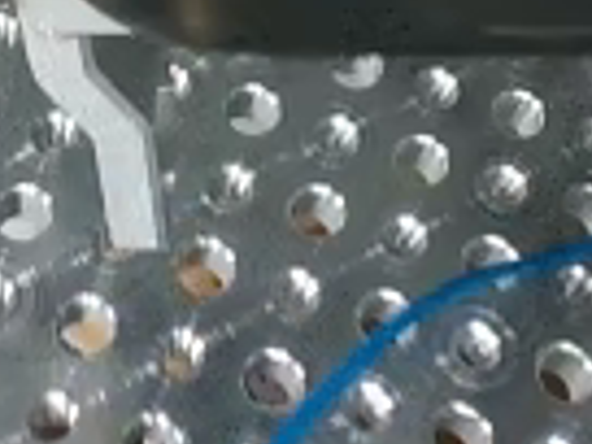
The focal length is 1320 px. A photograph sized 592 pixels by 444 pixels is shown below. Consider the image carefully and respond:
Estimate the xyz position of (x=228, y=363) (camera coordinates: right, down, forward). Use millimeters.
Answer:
(-10, 20, 193)

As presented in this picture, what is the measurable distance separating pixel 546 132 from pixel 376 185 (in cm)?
3.2

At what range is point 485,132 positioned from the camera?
0.217 metres

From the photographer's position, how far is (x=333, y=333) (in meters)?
0.198

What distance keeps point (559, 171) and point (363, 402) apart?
0.174ft

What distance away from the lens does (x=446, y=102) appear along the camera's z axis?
0.218 m

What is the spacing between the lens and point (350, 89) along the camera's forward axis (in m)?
0.216

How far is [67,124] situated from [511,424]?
81 millimetres

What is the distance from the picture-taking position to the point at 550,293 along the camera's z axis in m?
0.206

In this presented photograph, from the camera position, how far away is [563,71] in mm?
225

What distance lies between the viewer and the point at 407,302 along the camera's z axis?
0.202 m

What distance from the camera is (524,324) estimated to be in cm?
20.3

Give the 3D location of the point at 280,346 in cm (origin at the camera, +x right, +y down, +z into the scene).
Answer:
(-0.2, 1.8, 19.5)

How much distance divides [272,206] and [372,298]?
2.1cm

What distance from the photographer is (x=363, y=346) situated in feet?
0.648

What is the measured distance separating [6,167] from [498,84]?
8.2 centimetres

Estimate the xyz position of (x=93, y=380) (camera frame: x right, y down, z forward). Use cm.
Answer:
(-2.9, 2.2, 18.9)

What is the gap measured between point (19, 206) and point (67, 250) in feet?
0.033
